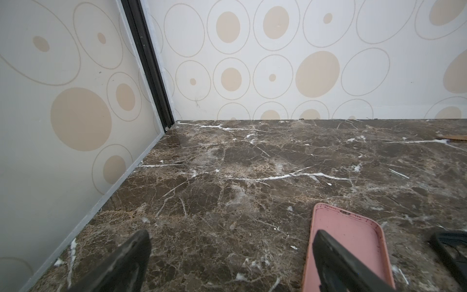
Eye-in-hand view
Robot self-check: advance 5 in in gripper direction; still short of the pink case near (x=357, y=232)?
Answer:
no
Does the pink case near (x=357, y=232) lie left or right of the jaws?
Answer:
right
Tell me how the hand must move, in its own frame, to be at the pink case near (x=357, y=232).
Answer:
right 6.1 in, then down 3.5 in, then forward 2.7 in
